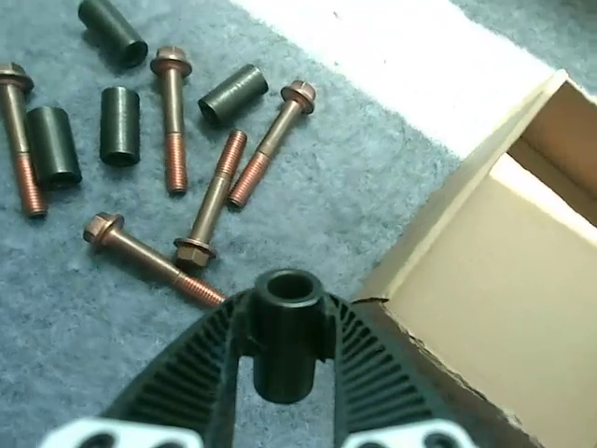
The spot at pixel (230, 77) sits 21.9 centimetres from the camera.
In the comparison between the spot at pixel (514, 175) and the black sleeve at pixel (280, 359), the closer to the camera is the black sleeve at pixel (280, 359).
The spot at pixel (112, 373) is farther from the camera than the spot at pixel (255, 301) by 7.5 centimetres.
The distance of the black sleeve at pixel (280, 359) from the spot at pixel (112, 373) is about 11.1 centimetres.
From the lens, the spot at pixel (331, 31) is about 25.2 centimetres away.
The real-world distance between the spot at pixel (230, 77) and the spot at pixel (556, 100) is approximately 17.1 centimetres.
From where the picture was taken, the spot at pixel (556, 100) is about 22.2 centimetres away.
